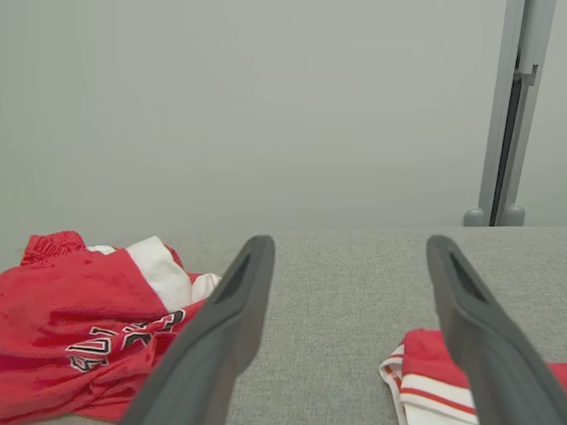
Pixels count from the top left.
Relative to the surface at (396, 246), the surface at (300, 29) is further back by 26.7 cm.
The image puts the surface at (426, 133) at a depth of 69.2 cm.
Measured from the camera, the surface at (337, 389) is 23.7 cm away.
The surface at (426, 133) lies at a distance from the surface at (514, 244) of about 36.1 cm.
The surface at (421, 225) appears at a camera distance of 75.1 cm.
